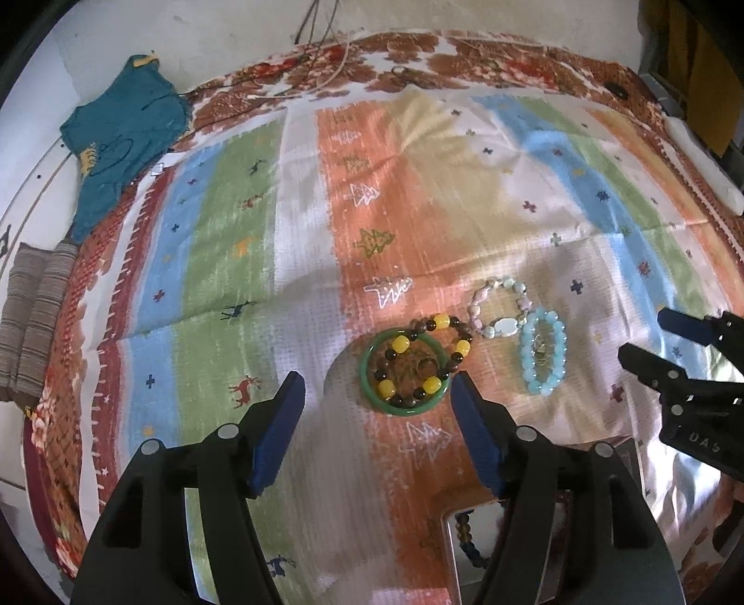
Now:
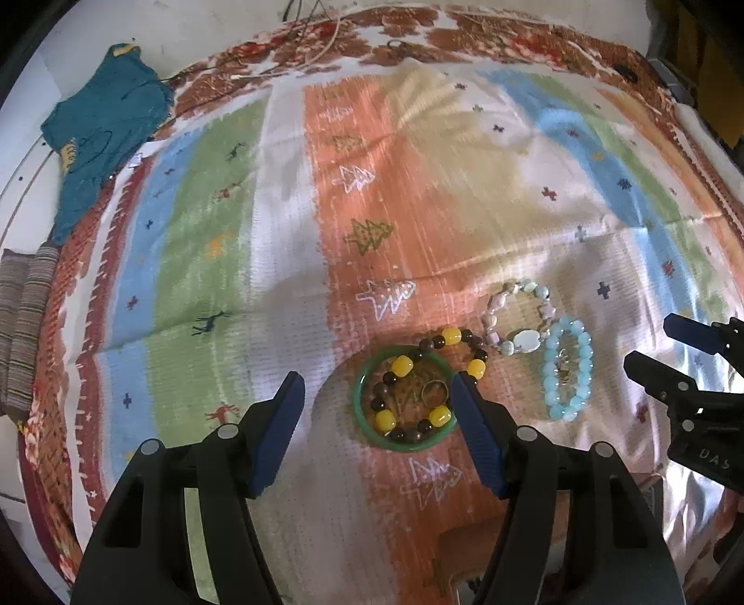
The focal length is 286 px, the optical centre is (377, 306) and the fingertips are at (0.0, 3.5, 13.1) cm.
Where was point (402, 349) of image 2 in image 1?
[401, 330]
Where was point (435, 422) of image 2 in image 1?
[427, 390]
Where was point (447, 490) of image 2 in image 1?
[439, 452]
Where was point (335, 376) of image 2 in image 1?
[345, 353]
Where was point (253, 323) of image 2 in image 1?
[276, 309]
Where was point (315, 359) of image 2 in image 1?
[329, 338]
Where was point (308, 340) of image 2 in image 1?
[323, 322]
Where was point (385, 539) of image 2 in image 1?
[385, 494]
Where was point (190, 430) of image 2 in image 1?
[214, 403]
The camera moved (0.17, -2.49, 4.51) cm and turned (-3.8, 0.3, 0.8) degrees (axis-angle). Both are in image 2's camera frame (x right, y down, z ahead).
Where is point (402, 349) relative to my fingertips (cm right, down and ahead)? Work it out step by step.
In image 1: (401, 330)
Lens distortion: small
Corrected for the turn = (401, 330) rotated by (3.8, -0.3, -0.8) degrees = (400, 311)
Parallax in y = 311 - 349 = -38 px
Pixels from centre = 311 - 306 = 5 px
Depth = (focal length * move down - pixels from centre * move ahead) / parallax = (286 * (-2.49) - 5 * 4.51) / (-38) = (-712.14 - 22.55) / (-38) = -734.69 / (-38) = 19.3 cm
Right of the camera = (x - centre x) * depth / focal length = (402 - 377) * 19.3 / 286 = 1.7 cm
Down from the camera = (y - centre y) * depth / focal length = (349 - 306) * 19.3 / 286 = 2.9 cm
From the fingertips = (right, down, depth) - fingertips = (1.7, 2.9, 19.3) - (0.0, 3.5, 13.1) = (1.7, -0.6, 6.2) cm
Is that point where the fingertips would close? no
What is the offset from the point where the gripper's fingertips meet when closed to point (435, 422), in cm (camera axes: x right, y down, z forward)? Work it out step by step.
In image 1: (427, 390)
Lens distortion: too large to triangulate
Depth by eye: about 16.9 cm
Right of the camera: about 3.7 cm
Down from the camera: about 7.4 cm
From the fingertips = (right, down, depth) - fingertips = (3.7, 7.4, 16.9) - (0.0, 3.5, 13.1) = (3.7, 3.9, 3.8) cm
Is that point where the fingertips would close? no
